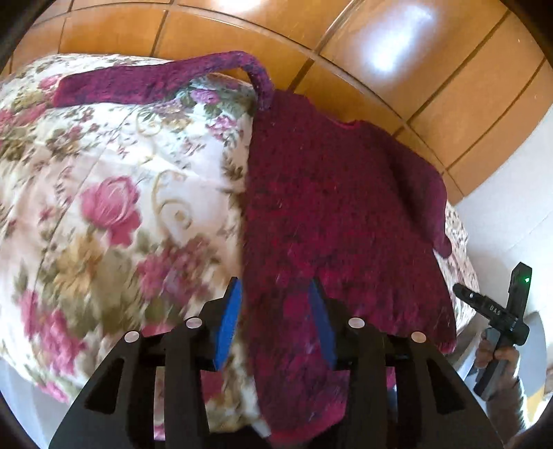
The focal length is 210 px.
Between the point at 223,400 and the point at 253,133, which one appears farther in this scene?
the point at 253,133

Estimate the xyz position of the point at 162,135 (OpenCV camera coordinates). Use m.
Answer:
(-0.126, -0.105, 0.194)

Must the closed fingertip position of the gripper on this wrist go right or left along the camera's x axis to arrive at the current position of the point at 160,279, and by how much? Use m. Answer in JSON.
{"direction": "left", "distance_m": 0.076}

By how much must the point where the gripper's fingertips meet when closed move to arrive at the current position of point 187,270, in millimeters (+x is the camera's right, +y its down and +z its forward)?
(-61, -7, 5)

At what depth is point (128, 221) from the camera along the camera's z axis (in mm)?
130

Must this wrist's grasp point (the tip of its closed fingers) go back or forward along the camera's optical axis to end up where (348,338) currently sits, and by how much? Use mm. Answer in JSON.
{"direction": "back", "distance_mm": 60}

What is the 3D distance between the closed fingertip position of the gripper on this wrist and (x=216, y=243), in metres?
0.059

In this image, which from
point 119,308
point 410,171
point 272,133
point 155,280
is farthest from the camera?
point 410,171

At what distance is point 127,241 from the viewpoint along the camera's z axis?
0.123 meters

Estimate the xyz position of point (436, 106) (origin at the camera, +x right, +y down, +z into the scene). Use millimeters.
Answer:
(525, -411, 466)

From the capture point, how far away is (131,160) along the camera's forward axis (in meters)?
0.159

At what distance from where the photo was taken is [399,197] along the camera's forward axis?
37.8cm

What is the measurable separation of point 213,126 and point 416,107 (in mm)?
630

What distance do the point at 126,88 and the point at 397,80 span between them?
25.14 inches

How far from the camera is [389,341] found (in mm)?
69

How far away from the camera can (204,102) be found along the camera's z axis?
10.36 inches

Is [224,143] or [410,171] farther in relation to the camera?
[410,171]

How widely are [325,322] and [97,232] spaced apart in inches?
6.11

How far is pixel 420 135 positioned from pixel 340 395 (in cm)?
79.0

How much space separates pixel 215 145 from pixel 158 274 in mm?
162

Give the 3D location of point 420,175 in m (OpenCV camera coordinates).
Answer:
(0.308, -0.120, 0.375)

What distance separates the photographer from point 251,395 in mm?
111

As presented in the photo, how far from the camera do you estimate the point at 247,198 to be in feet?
0.650

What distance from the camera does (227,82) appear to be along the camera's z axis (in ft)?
1.081

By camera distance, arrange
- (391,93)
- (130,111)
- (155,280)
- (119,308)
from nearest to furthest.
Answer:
(119,308), (155,280), (130,111), (391,93)

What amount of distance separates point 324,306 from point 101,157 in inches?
8.62
